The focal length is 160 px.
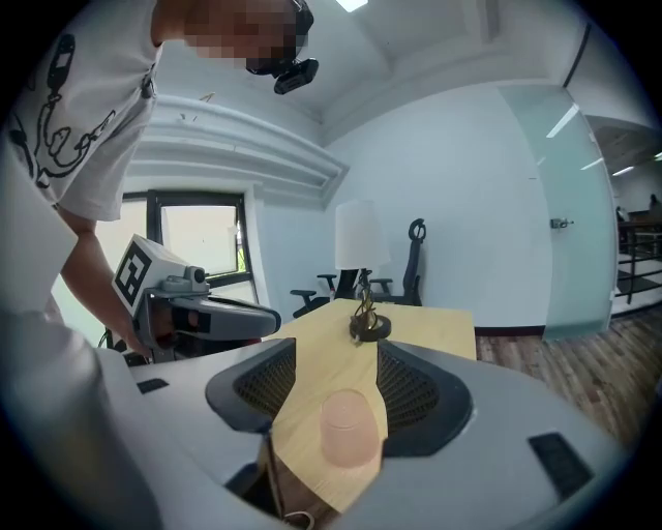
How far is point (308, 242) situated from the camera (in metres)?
1.834

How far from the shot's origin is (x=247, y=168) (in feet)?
4.225

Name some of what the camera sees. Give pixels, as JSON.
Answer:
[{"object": "cup", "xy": [349, 427]}]

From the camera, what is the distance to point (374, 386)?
0.813 ft

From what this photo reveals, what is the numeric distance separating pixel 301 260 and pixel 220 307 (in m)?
1.647

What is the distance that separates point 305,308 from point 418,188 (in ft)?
5.301

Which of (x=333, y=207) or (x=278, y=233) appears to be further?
(x=333, y=207)

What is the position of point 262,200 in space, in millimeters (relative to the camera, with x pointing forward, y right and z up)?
(1382, -679, 613)

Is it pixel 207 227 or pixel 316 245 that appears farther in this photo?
pixel 316 245

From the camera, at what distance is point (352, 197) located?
1.741 meters

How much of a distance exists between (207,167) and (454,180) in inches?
84.16

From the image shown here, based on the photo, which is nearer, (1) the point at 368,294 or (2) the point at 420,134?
(1) the point at 368,294

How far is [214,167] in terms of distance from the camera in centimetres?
106.1

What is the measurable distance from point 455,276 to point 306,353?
4.612 ft

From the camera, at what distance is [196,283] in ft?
0.527

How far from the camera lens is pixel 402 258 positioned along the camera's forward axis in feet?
4.845

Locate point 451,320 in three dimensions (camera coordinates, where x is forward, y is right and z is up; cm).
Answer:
(40.3, 37.1, -17.7)

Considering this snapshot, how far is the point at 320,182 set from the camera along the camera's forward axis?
197.1 cm
